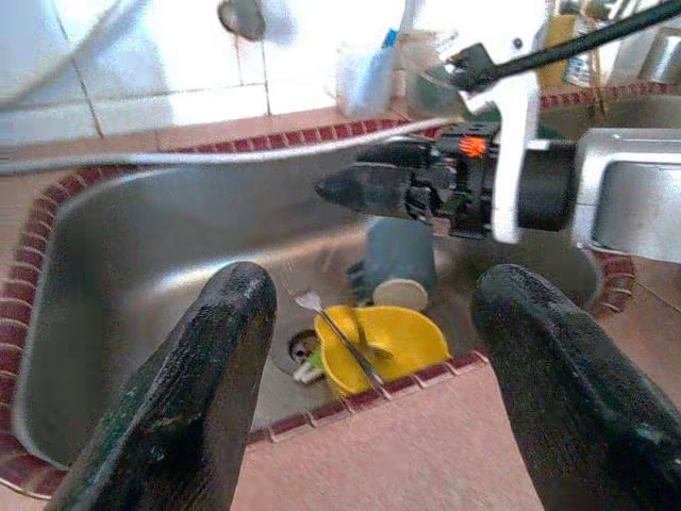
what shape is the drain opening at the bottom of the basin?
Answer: the drain opening is round.
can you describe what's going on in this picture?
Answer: a robot arm with dark fingers is reaching around a metal kitchen sink that has a few dishes in it. the sink is edged with dark red tiles, and there's a white tiled wall behind it with some containers along the ledge.
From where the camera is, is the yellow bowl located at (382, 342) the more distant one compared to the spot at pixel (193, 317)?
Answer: Yes
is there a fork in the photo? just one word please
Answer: yes
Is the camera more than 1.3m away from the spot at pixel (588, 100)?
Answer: No
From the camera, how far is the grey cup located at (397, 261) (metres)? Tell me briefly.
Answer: The depth of the grey cup located at (397, 261) is 0.445m.
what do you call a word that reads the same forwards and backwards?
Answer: a palindrome
